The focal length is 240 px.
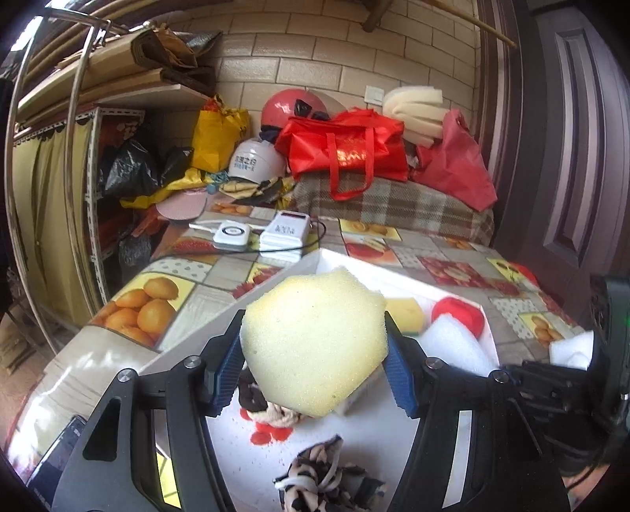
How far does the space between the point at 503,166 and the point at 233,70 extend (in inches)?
47.52

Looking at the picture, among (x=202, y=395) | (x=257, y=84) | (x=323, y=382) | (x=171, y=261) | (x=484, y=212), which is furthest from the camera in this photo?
(x=257, y=84)

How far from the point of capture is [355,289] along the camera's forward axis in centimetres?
10.9

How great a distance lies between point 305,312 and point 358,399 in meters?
0.124

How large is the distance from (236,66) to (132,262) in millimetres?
933

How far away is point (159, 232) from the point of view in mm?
770

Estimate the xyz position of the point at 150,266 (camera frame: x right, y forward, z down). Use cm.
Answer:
(-23.4, 29.6, 1.2)

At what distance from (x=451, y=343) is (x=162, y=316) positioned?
274 millimetres

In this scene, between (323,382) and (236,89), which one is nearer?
(323,382)

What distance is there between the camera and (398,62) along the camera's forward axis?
785mm

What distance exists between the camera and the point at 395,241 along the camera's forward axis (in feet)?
1.829

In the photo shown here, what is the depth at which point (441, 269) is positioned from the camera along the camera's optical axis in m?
0.453

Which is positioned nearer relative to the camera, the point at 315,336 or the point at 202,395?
the point at 202,395

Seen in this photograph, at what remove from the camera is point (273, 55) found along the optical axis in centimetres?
78.0

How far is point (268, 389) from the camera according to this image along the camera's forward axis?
0.087 meters

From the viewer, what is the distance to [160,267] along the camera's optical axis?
289mm

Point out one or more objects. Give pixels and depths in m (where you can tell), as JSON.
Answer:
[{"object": "phone", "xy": [59, 457]}, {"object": "yellow sponge", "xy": [313, 343], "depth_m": 0.093}]

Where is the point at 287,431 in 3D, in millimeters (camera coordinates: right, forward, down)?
(-17, 139, 123)
